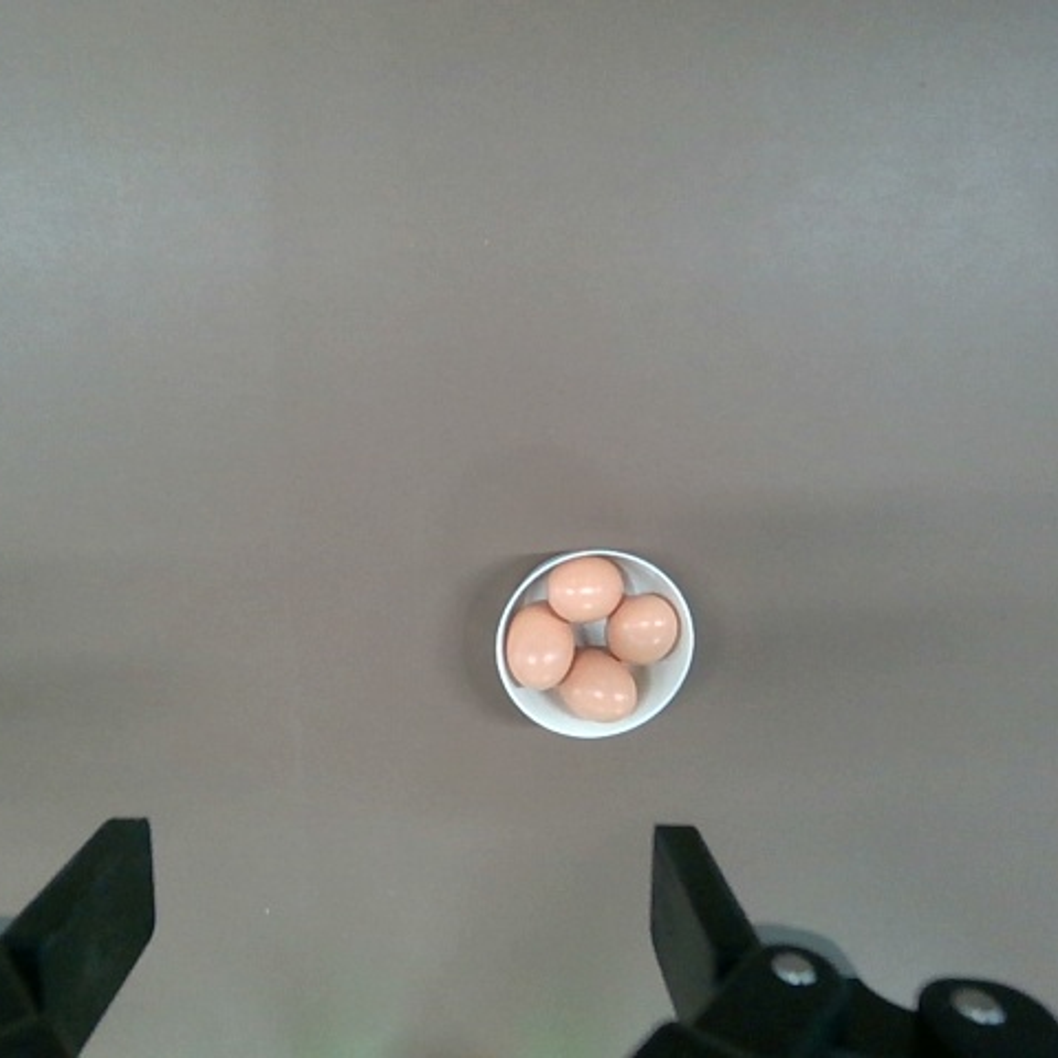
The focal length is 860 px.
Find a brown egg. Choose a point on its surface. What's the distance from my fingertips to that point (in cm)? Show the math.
Where the fingertips would meet: at (409, 843), depth ≈ 16.4 cm
Brown egg: at (600, 688), depth ≈ 50.6 cm
Forward = object depth - fingertip depth = 50.6 - 16.4 = 34.2 cm
Right of the fingertips ≈ 9.1 cm
Down from the fingertips ≈ 3.3 cm
Total distance = √(forward² + right² + down²) = √(34.2² + 9.1² + 3.3²) = 35.5 cm
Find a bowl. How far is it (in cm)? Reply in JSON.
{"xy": [660, 682], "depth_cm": 52.3}
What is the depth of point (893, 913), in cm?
60.2
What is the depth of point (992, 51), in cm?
48.4
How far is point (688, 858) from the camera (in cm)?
13.2
